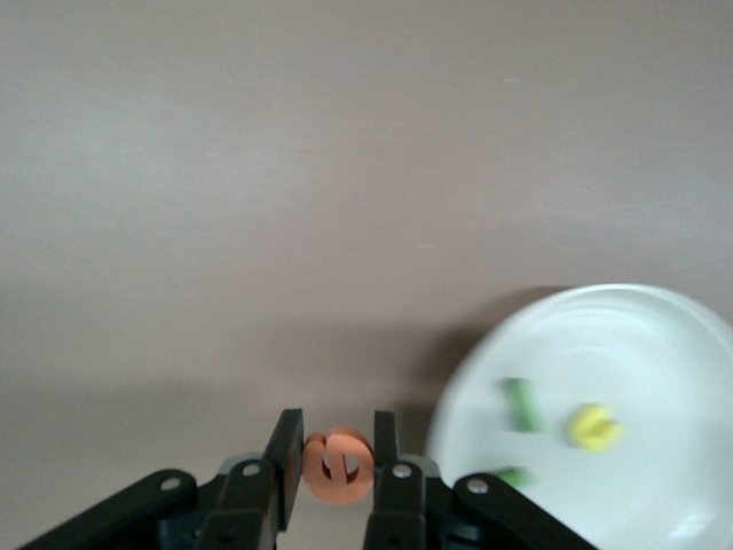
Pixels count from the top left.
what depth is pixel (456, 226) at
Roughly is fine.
25 centimeters
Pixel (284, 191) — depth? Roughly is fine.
24 centimeters
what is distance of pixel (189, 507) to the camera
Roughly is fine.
11 centimeters
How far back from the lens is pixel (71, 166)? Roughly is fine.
23 centimeters
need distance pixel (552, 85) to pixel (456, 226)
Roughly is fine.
10 centimeters
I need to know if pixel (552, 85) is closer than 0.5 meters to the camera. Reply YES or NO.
YES
